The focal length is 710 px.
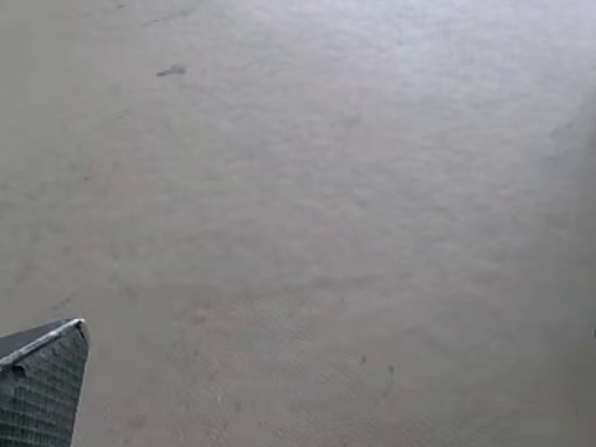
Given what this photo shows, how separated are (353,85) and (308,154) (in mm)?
34

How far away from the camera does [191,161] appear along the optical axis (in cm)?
19.0

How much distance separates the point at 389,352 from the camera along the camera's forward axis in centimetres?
14.1

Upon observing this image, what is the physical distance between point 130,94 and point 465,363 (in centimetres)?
13.1

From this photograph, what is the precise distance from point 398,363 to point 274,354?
25 mm

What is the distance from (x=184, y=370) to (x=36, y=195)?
0.237 feet

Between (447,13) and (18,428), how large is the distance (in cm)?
20.5

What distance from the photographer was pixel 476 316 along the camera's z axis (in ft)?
0.481

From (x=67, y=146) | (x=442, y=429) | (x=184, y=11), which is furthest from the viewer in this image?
(x=184, y=11)

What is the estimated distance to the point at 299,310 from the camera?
15.1 centimetres

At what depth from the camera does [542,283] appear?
0.152 m

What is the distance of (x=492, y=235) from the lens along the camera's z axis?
0.539 feet

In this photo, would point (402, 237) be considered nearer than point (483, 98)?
Yes

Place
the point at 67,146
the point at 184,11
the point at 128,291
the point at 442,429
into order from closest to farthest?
the point at 442,429 → the point at 128,291 → the point at 67,146 → the point at 184,11

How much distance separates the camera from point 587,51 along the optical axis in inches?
8.63

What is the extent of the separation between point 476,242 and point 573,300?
0.082ft

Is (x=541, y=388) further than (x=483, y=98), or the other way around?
(x=483, y=98)

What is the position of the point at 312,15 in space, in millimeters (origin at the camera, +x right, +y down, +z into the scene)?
(5, -70, 244)

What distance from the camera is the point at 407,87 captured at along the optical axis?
0.210 m

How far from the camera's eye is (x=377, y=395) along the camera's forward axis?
5.28 inches

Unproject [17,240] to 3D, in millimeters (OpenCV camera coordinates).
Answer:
(-69, 4, 172)

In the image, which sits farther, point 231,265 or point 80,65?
point 80,65

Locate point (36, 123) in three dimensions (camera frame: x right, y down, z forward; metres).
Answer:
(-0.077, -0.029, 0.208)
